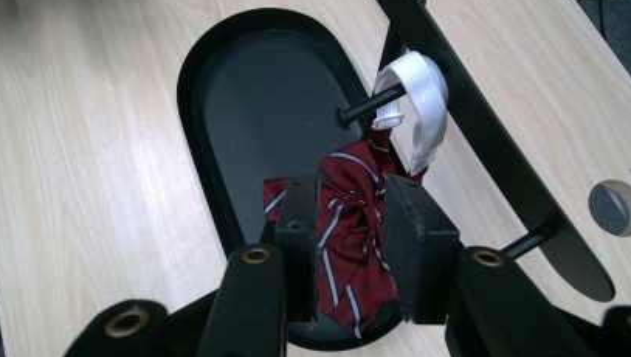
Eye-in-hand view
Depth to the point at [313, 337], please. 26.9 centimeters
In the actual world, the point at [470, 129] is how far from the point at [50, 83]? 38.8 centimeters
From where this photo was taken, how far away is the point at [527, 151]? 30.3 centimeters
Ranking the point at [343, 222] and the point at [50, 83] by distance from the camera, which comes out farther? the point at [50, 83]
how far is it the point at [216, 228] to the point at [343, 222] 11.0 centimeters
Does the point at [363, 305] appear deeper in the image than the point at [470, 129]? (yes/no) yes
